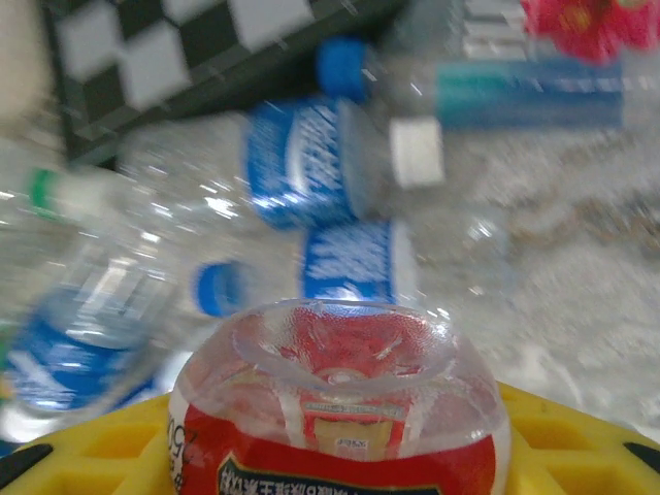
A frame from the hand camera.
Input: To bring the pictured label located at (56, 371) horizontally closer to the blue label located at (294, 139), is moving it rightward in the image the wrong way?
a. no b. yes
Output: a
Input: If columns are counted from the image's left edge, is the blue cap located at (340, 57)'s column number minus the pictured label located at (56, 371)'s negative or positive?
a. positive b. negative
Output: a
